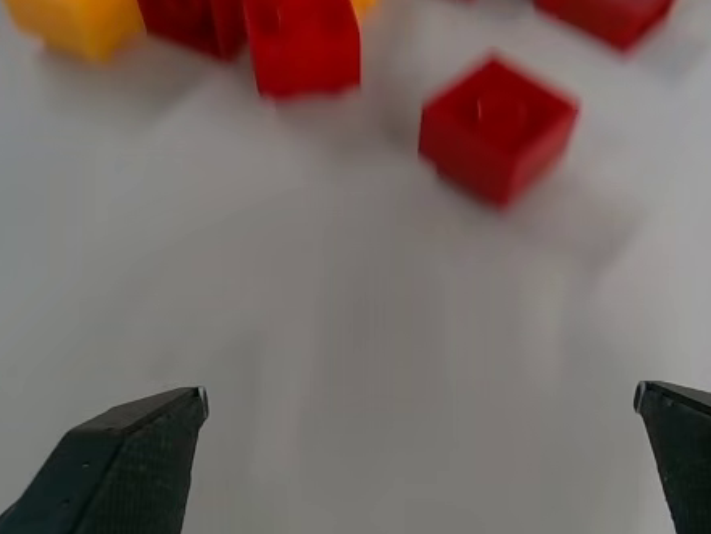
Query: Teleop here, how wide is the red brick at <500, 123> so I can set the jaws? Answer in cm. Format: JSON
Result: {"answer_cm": 4.0}
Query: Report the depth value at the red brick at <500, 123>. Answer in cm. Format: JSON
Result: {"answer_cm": 18.2}
